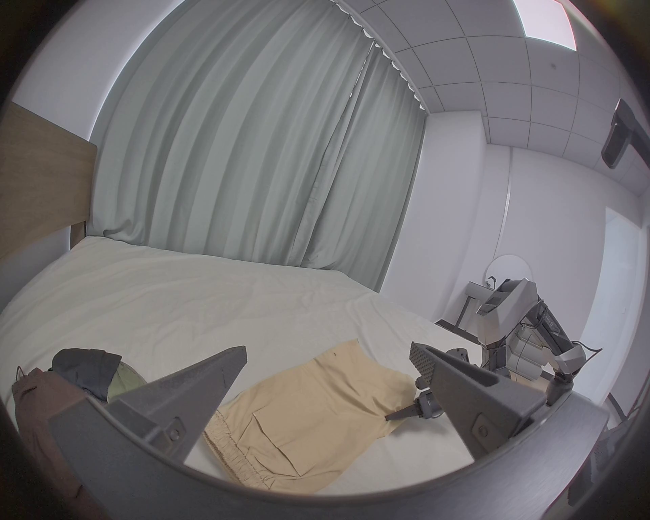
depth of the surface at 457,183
166.7 cm
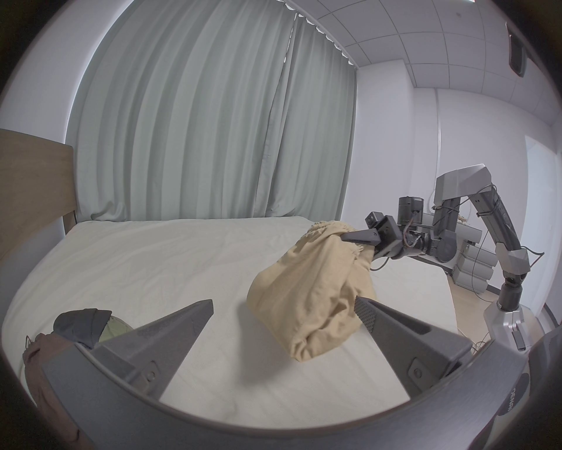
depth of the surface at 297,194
158.6 cm
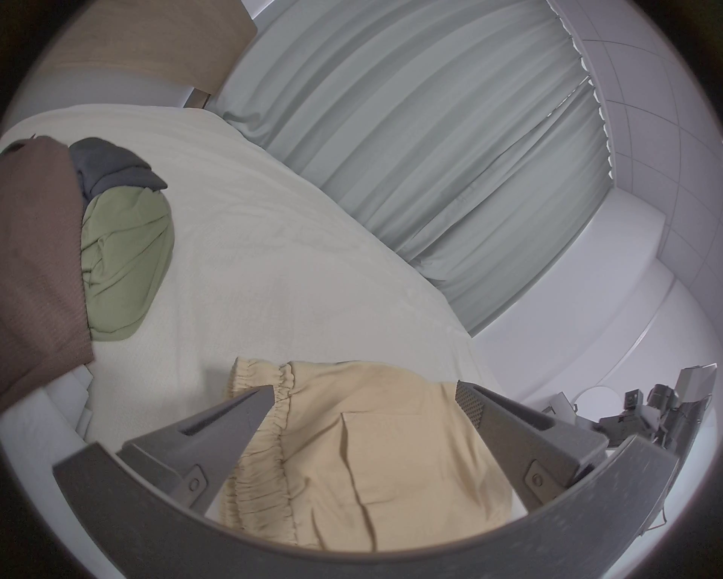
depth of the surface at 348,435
12.7 cm
